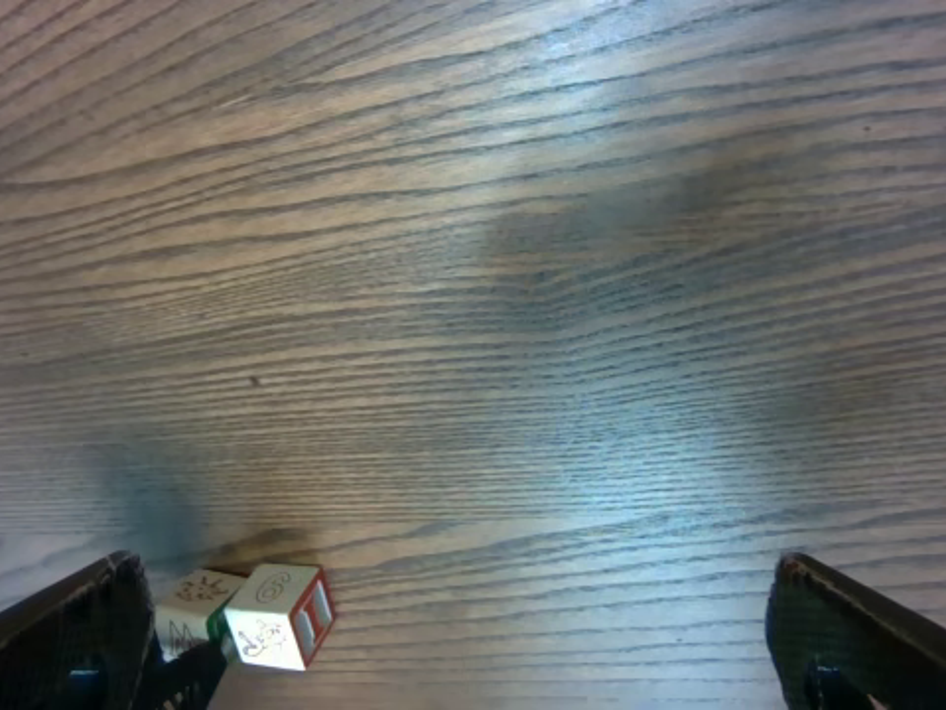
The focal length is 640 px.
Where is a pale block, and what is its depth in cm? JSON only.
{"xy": [278, 614], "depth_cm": 25.0}
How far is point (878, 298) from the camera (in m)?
0.17
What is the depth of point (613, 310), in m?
0.20
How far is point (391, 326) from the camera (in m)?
0.22
